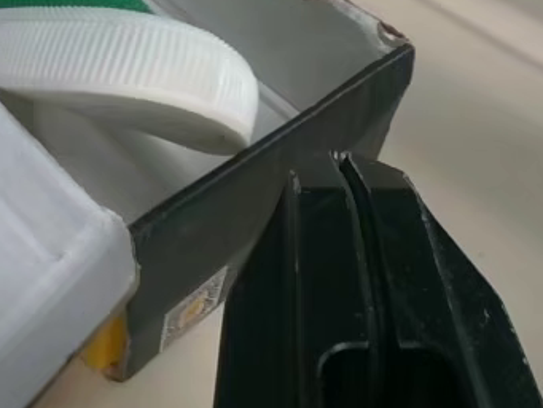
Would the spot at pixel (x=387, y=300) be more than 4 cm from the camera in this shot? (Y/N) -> Y
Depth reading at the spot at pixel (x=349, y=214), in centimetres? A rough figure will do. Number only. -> 7
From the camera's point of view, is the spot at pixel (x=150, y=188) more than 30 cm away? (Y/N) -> N
